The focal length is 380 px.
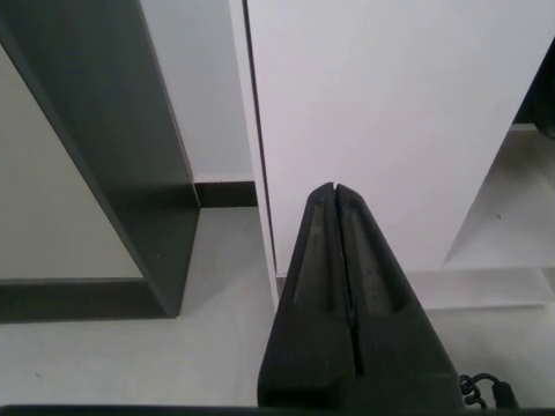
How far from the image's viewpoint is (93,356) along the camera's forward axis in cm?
56.3

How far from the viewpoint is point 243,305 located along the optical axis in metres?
0.60

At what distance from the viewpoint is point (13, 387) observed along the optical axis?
1.785ft

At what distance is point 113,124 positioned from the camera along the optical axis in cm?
42.0

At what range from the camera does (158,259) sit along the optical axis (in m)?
0.53

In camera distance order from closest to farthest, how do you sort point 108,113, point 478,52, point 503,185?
1. point 478,52
2. point 108,113
3. point 503,185

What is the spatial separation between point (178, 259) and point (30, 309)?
23.7cm

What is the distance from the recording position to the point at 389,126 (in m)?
0.32

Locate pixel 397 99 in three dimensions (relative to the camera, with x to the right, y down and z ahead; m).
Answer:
(0.096, -0.087, 0.299)

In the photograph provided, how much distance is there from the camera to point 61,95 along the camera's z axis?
0.33 metres

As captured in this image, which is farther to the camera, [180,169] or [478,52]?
[180,169]

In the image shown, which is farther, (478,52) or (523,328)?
(523,328)

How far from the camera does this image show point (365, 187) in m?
0.37

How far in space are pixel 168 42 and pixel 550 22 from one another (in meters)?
0.44

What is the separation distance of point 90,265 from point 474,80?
46.5 cm

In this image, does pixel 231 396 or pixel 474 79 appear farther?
pixel 231 396

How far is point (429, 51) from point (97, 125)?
0.31 m

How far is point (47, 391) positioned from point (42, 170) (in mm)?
349

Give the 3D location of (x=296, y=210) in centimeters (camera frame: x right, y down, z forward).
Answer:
(2.1, 0.3, 39.9)

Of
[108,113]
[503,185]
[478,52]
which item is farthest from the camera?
[503,185]

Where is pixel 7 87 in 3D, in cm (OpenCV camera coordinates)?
(-20.6, -9.2, 30.4)

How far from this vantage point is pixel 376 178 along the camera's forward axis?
0.36 m

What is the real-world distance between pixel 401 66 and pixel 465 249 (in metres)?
0.32
